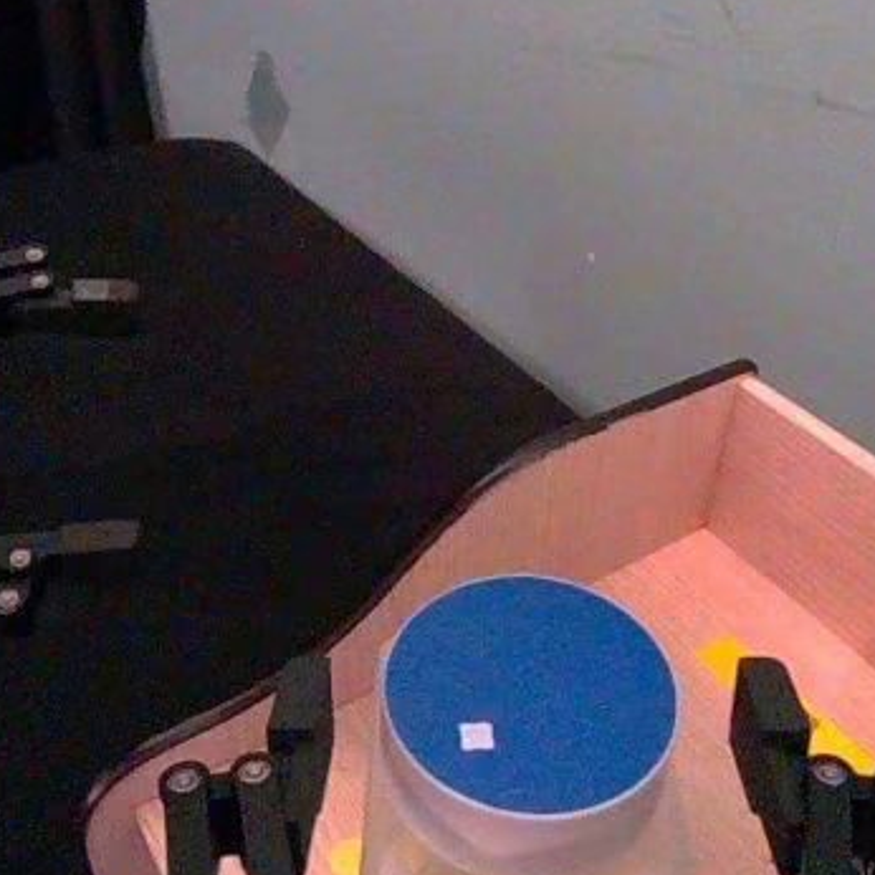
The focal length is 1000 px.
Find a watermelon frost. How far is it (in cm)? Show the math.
Pixel: (527, 724)
Opposite edges: (381, 746), (677, 731)
Span in the image = sqrt((677 - 381)**2 + (746 - 731)**2) = 296 px
Real span ~ 4.8 cm
Depth = focal length * real span / span in the image = 1000 * 4.8 / 296 = 16.2 cm
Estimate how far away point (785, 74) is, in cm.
33.8
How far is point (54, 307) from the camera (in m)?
0.277
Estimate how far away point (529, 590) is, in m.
0.184
